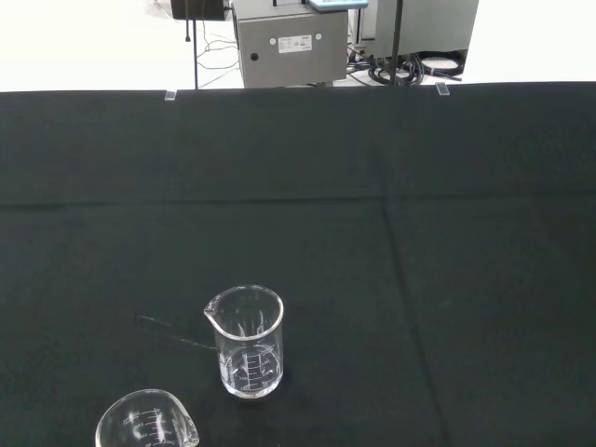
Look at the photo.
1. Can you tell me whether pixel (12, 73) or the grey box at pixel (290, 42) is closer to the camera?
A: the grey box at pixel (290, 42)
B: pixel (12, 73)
A
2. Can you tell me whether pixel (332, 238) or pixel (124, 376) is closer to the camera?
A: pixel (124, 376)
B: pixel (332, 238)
A
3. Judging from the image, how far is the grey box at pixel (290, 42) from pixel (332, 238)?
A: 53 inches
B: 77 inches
A
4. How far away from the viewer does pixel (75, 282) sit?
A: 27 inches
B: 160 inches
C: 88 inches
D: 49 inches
A
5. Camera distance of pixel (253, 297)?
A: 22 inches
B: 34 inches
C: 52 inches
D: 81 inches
A
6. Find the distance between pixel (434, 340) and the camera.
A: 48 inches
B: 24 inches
B
